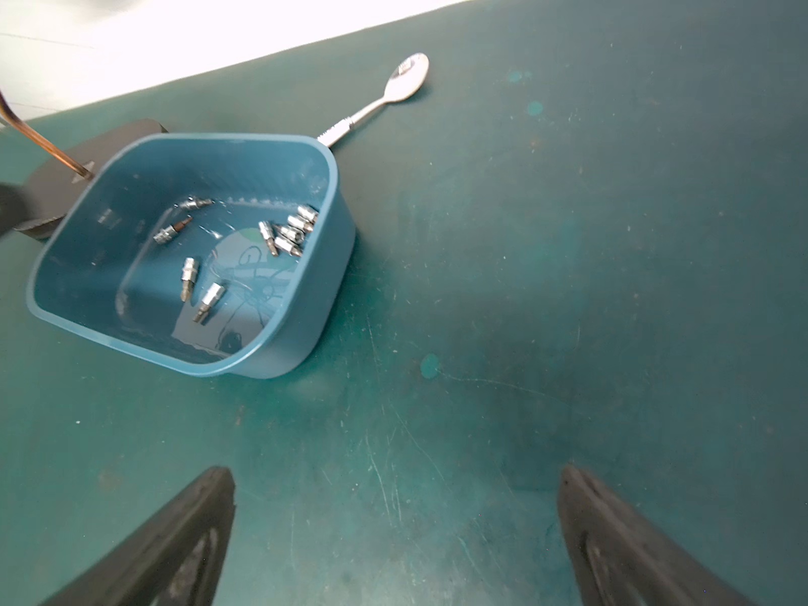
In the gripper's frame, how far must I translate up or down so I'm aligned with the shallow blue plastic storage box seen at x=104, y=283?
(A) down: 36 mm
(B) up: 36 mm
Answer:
A
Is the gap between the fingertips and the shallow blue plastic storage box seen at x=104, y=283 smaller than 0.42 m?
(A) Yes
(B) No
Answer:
A
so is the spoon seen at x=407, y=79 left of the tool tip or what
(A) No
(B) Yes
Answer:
A
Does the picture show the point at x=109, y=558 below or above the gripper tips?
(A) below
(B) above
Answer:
A
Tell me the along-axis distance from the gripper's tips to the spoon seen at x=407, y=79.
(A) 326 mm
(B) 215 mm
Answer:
A
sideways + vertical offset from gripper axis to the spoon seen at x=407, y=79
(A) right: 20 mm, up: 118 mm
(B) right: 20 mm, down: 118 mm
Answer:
A
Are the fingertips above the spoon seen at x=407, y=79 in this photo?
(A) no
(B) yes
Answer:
A
